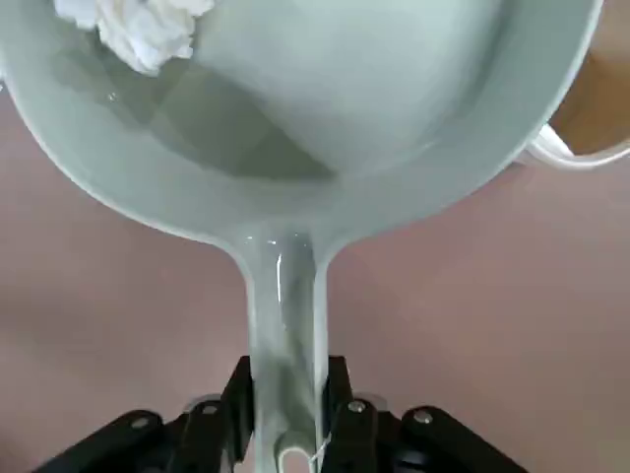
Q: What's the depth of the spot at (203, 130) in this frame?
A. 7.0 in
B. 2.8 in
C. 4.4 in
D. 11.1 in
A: A. 7.0 in
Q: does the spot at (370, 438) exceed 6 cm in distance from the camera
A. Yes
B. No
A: A. Yes
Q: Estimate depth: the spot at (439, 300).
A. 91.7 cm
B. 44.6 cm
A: B. 44.6 cm
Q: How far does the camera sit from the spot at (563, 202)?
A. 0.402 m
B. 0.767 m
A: A. 0.402 m
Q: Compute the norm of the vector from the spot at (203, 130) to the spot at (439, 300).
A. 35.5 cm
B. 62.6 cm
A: A. 35.5 cm
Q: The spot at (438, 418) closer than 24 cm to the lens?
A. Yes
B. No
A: A. Yes
